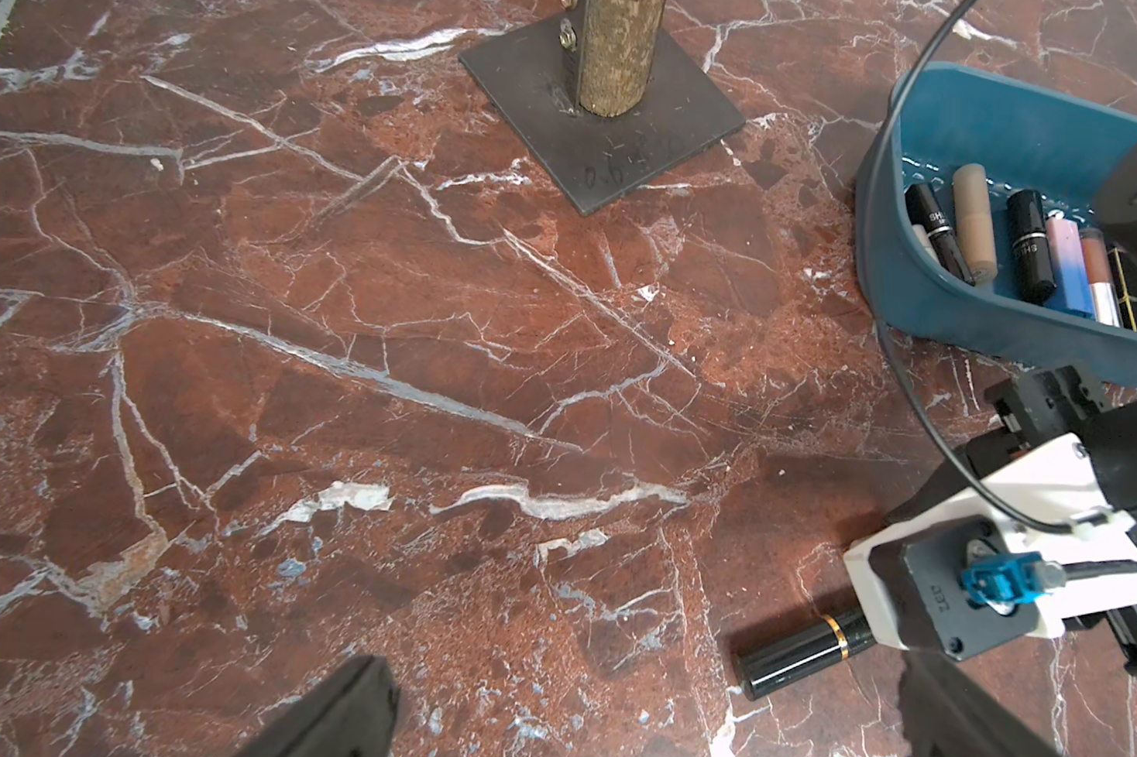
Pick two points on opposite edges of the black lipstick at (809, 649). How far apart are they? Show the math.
Physical size ~ 6.6 cm
Endpoints: (741, 680), (868, 624)
Apparent size = sqrt((868 - 741)**2 + (680 - 624)**2) = 139 px
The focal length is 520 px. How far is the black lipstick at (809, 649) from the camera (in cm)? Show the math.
Distance = focal length * physical size / apparent size = 520 * 6.6 / 139 = 24.7 cm
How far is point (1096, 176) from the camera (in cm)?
37.4
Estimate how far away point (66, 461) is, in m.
0.23
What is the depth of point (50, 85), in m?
0.29
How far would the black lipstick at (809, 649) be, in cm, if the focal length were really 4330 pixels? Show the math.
Distance = focal length * physical size / apparent size = 4330 * 6.6 / 139 = 205.6 cm
